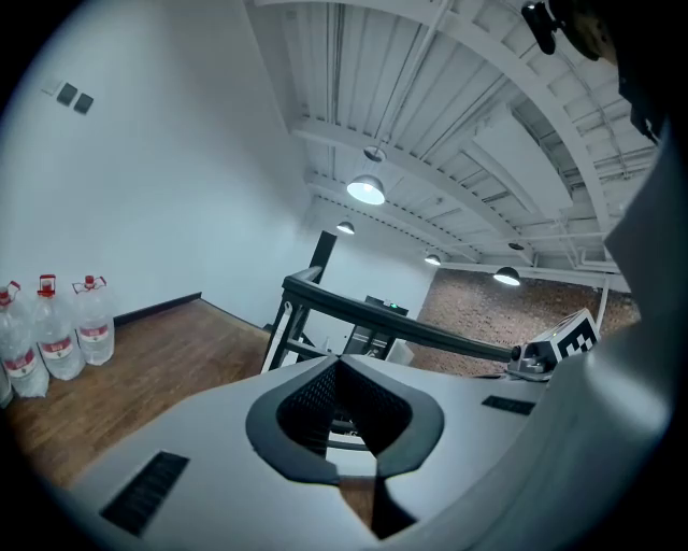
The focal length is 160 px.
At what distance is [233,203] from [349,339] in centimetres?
616.1

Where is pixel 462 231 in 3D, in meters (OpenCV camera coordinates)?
(3.391, -1.162, 3.895)

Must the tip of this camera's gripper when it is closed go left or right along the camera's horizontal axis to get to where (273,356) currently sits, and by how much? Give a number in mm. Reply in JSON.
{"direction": "left", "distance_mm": 238}

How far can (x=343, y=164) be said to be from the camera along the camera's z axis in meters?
3.19

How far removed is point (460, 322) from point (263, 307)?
6.25m

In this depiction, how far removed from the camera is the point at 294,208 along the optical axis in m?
4.05

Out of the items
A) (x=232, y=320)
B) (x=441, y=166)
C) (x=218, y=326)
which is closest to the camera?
(x=218, y=326)

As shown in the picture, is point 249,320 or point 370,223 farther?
point 370,223

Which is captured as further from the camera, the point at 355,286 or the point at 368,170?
the point at 355,286

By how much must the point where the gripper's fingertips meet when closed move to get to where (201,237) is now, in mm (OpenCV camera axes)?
(-1580, -455, 1354)

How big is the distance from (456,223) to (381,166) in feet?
8.17

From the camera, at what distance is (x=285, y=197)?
3.26m

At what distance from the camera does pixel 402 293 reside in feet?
21.16

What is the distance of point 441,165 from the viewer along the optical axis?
209.6cm

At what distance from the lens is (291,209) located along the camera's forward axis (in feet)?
12.94

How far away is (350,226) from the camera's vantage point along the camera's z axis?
15.438 ft

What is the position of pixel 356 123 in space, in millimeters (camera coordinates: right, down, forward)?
(212, -2248, 1920)

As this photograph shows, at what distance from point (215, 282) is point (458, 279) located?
695.4 centimetres

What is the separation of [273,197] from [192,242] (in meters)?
1.81

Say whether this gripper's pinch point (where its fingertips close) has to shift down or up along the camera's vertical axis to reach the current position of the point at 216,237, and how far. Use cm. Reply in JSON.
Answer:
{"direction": "up", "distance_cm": 50.2}

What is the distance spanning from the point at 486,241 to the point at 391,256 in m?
3.33

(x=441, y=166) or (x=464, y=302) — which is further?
(x=464, y=302)

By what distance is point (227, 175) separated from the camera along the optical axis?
1450 millimetres

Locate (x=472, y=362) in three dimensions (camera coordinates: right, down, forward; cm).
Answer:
(369.3, 252.9, 354.2)

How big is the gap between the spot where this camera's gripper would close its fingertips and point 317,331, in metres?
6.50

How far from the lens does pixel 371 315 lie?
0.55 m

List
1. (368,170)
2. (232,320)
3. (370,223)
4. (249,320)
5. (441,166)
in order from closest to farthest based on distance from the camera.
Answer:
(232,320), (441,166), (368,170), (249,320), (370,223)
